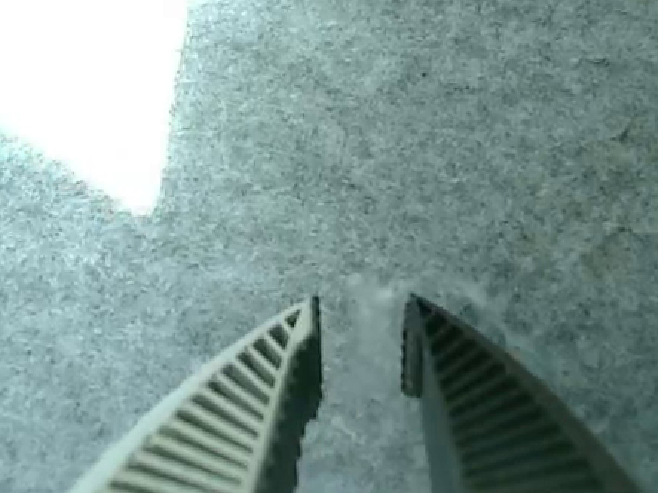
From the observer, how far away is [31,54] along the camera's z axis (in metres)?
0.224

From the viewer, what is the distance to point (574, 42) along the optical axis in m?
0.209

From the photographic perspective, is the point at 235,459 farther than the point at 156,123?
No

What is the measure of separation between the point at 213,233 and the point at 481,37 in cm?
10.6

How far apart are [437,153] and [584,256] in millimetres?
52

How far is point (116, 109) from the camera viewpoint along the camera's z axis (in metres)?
0.215

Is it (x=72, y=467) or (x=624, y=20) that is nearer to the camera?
(x=72, y=467)

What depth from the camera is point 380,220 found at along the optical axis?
7.74 inches

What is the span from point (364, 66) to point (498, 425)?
0.144 m

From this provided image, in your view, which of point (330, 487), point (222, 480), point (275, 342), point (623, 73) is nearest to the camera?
point (222, 480)

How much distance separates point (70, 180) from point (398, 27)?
0.373 feet

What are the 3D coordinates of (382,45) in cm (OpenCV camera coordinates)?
(1.7, -6.5, 21.4)

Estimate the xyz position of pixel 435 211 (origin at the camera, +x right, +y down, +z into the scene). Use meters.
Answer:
(0.031, -0.010, 0.195)

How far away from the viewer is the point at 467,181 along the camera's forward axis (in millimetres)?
197

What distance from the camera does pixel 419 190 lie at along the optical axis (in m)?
0.198

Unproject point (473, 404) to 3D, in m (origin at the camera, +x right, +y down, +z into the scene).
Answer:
(0.022, 0.024, 0.102)

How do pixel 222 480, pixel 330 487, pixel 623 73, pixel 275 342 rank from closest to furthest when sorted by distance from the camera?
pixel 222 480
pixel 275 342
pixel 330 487
pixel 623 73

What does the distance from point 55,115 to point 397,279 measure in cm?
12.0

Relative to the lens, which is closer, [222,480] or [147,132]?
[222,480]

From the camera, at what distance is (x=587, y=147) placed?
0.647 feet

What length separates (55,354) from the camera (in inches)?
7.59

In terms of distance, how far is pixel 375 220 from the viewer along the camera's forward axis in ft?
0.645

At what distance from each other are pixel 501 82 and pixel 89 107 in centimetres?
13.0
